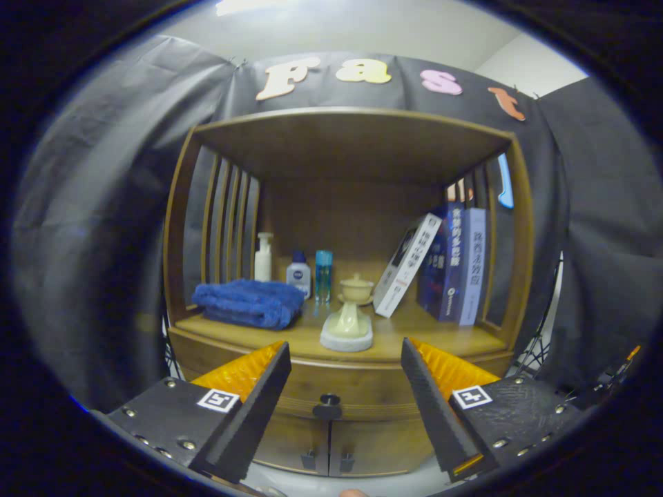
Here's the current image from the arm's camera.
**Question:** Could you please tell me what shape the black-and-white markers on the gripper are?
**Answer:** Roughly square

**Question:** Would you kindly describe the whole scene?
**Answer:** A wooden cabinet with an open shelf stands in front of dark draped fabric, with colourful letters spelling "Fast" above it. The shelf holds a folded blue cloth, several bottles, cream-coloured items and some books, one of which is leaning. Two dark gripper jaws with orange parts reach in from the bottom of the view.

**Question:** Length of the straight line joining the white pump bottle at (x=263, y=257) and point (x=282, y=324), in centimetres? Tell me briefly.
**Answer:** roughly 26.6 cm

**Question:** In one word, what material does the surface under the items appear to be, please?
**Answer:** Wood

